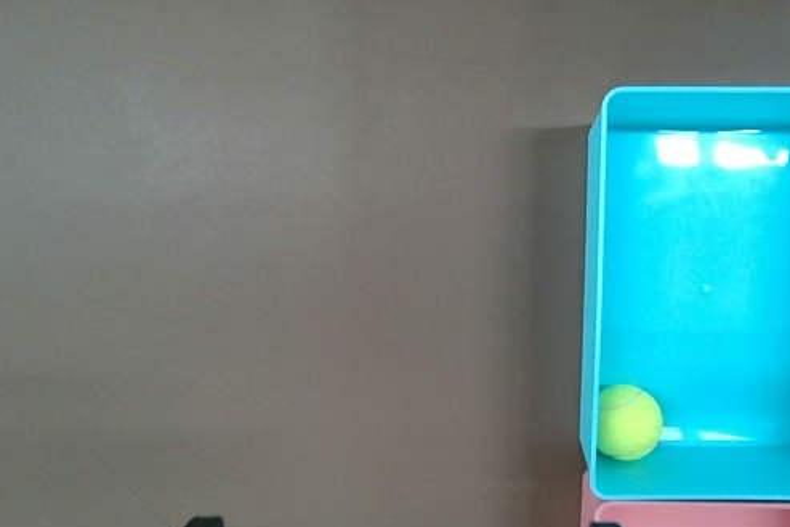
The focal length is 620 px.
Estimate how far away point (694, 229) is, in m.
0.572
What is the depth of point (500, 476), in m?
0.603
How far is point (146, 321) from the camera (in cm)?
59.1
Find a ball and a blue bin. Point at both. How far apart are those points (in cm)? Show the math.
Ball: at (628, 412), depth ~ 53.6 cm
Blue bin: at (753, 212), depth ~ 56.8 cm
Offset across the image ~ 21.8 cm
Depth offset = 56.8 - 53.6 = 3.2 cm
Distance = sqrt(offset across the image**2 + depth offset**2) = sqrt(21.8**2 + 3.2**2) = 22.0 cm
